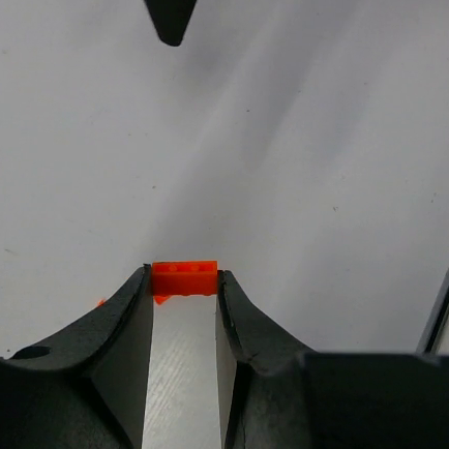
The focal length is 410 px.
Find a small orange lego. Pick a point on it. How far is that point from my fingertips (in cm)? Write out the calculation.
Where the fingertips would meet: at (185, 278), depth: about 14.9 cm
Small orange lego: at (184, 277), depth: about 14.4 cm
Forward = object depth - fingertip depth = 14.4 - 14.9 = -0.5 cm
Right of the fingertips: about 0.0 cm
Down from the fingertips: about -0.1 cm
Distance = sqrt(forward^2 + right^2 + down^2) = sqrt((-0.5)^2 + 0.0^2 + (-0.1)^2) = 0.5 cm
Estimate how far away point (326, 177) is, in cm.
39.5
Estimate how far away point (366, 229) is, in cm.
37.4
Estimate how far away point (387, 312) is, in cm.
34.9
